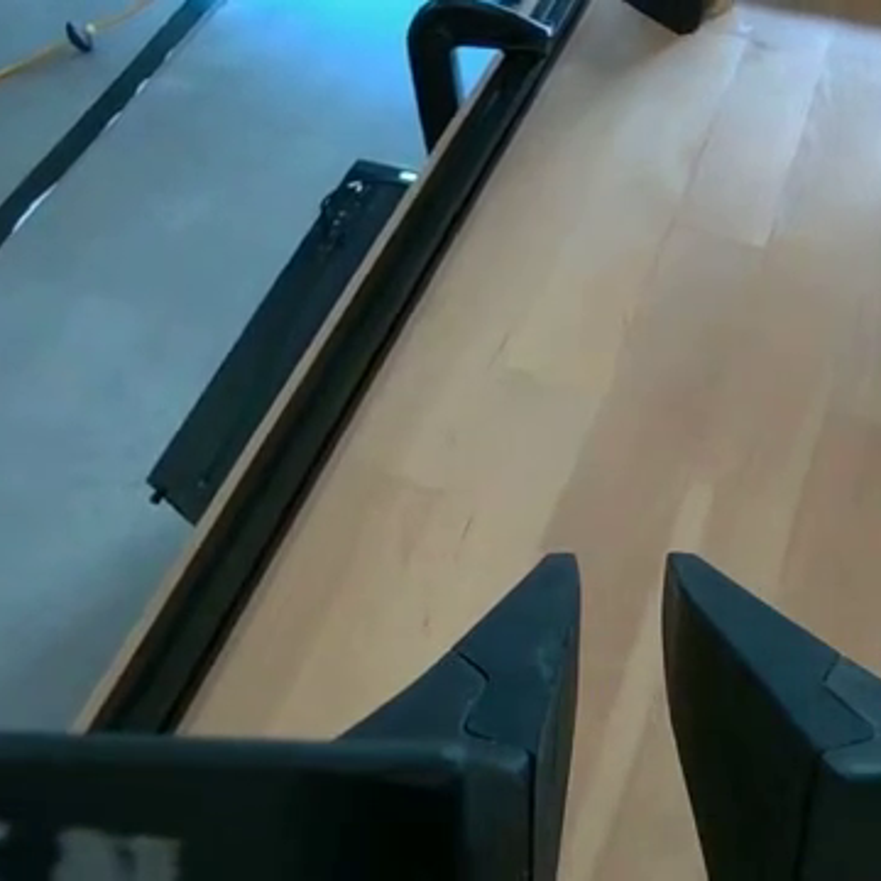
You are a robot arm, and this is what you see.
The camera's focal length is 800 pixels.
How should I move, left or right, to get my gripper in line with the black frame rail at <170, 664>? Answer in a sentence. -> With respect to the fingers, the black frame rail at <170, 664> is located on the left.
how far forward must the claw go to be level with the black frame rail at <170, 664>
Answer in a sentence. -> To be level with the black frame rail at <170, 664>, the gripper must still advance 0.148 m.
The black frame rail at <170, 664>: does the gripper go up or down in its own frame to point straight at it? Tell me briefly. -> Move the gripper down.
